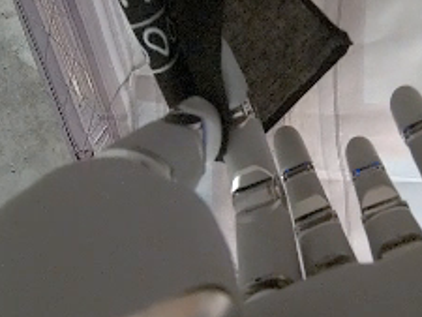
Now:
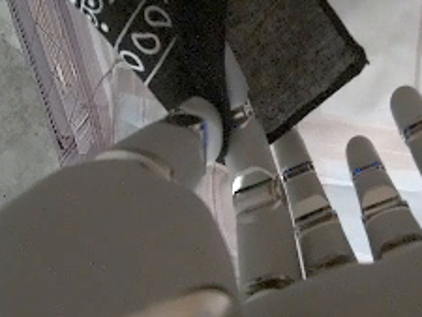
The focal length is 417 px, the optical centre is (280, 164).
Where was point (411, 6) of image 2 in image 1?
out of view
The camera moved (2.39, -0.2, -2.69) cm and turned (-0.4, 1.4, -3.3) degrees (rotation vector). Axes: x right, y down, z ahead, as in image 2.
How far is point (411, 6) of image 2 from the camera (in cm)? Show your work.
Same point in image 1: out of view, so can't triangulate
Depth by eye ≈ 27.2 cm
